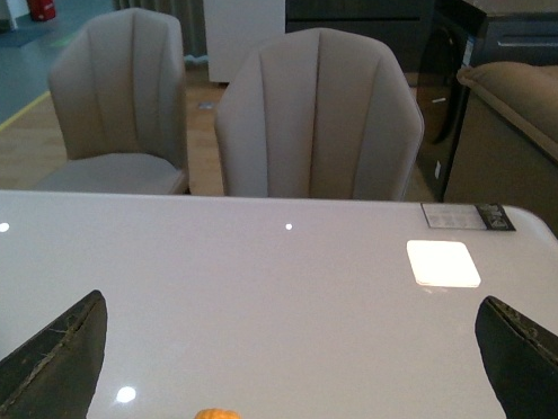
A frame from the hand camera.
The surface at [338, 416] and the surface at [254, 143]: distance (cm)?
66.8cm
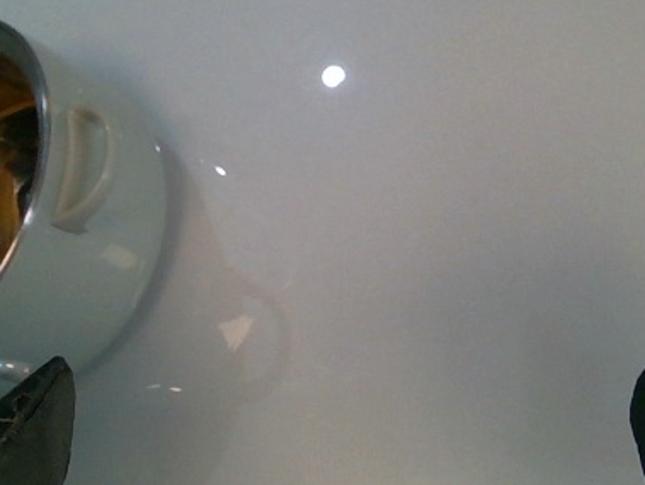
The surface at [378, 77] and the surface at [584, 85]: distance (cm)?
13.4cm
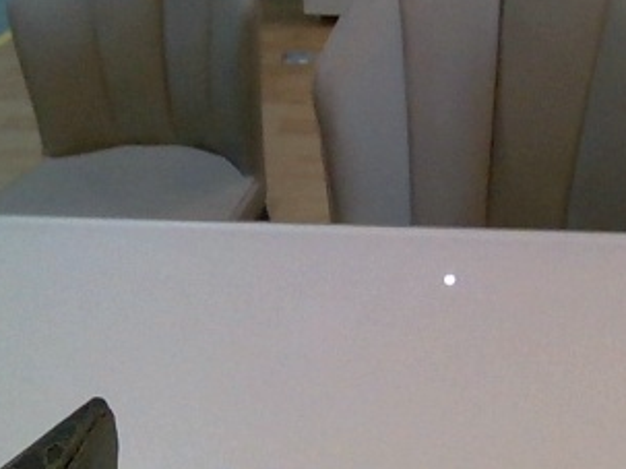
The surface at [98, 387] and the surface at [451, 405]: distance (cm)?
27.5cm
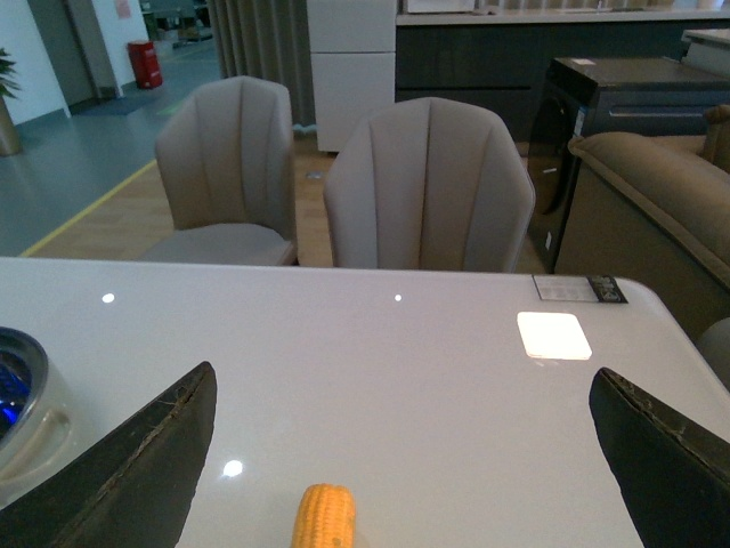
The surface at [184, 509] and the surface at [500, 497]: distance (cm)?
44.3cm
